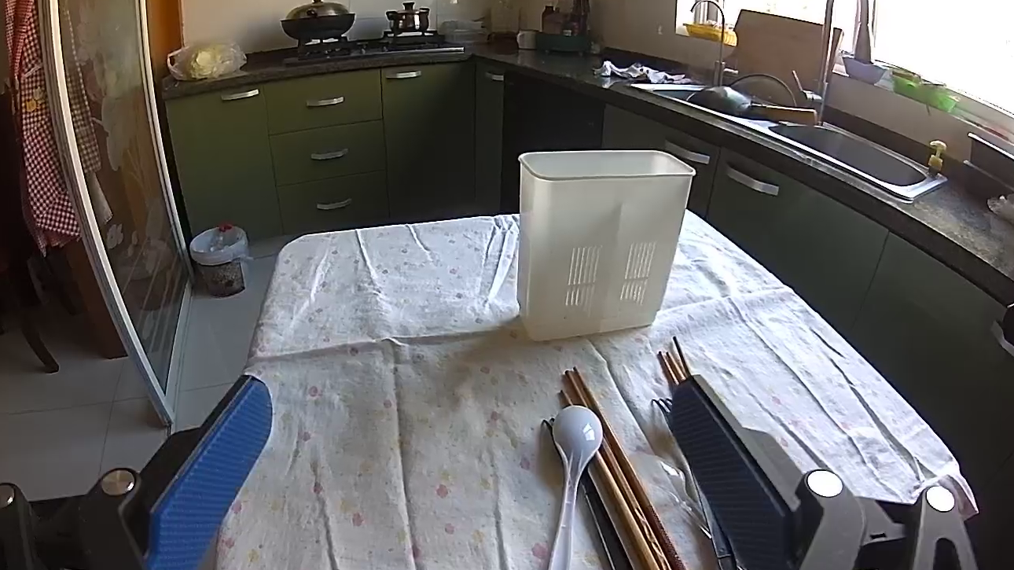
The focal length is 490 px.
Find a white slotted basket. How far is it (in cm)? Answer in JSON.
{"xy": [602, 216], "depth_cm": 37.1}
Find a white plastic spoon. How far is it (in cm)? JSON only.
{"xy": [576, 428], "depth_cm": 31.4}
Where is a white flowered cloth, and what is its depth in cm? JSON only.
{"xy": [388, 528], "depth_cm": 26.1}
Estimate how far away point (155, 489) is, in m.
0.065
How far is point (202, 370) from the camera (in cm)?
135.0
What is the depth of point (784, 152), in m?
0.731
